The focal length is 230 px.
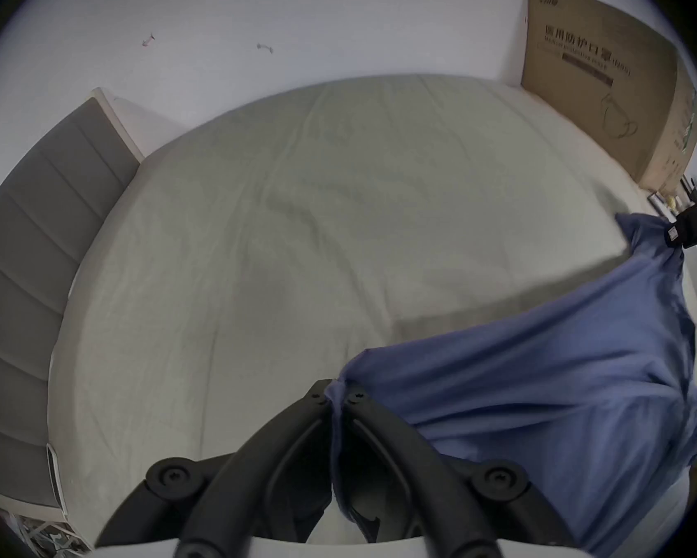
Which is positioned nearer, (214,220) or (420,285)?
(420,285)

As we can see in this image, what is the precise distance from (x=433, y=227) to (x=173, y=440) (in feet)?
1.092

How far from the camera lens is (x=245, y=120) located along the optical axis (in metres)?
0.473

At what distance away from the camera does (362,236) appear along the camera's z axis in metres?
0.226

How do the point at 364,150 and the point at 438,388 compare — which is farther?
the point at 364,150

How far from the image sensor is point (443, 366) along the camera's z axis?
0.128 metres

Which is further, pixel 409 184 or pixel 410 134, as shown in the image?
pixel 410 134

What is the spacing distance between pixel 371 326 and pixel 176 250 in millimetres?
274

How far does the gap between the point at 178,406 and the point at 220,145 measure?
0.510m

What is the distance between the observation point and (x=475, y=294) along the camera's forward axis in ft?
0.600

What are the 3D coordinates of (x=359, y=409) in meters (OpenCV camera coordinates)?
(0.005, 0.049, 0.079)

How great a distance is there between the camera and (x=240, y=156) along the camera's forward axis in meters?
0.359

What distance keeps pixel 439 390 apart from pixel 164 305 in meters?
0.289

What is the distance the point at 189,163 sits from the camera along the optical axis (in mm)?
403

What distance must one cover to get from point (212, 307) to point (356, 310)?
145 mm

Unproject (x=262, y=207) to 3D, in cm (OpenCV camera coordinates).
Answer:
(-10.7, -9.0, 27.0)

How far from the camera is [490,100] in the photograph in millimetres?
412

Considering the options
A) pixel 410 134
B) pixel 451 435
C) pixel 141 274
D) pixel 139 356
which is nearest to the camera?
pixel 451 435

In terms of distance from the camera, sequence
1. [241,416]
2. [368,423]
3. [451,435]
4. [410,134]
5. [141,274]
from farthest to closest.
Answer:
[410,134]
[141,274]
[241,416]
[451,435]
[368,423]

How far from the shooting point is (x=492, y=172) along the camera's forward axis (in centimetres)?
25.8

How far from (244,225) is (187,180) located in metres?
0.244

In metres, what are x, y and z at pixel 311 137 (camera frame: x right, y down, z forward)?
(-0.061, -0.242, 0.349)

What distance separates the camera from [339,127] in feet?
1.161
